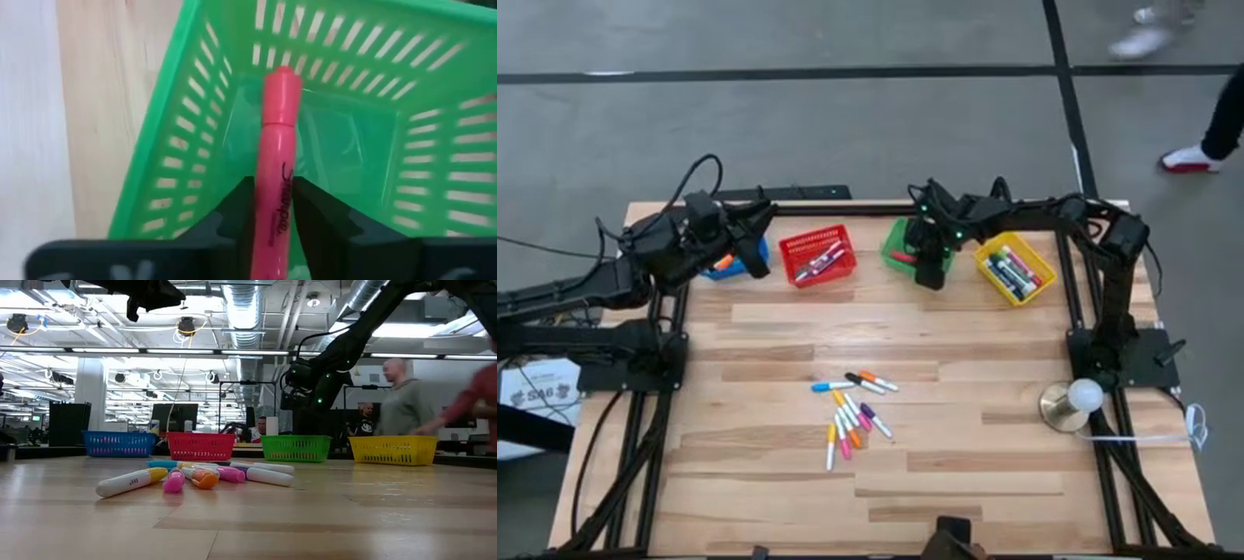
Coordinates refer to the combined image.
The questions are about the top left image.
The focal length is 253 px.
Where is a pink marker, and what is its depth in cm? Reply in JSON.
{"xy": [280, 156], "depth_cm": 9.3}
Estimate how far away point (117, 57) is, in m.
0.137
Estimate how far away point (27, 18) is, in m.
0.141
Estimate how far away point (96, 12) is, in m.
0.141
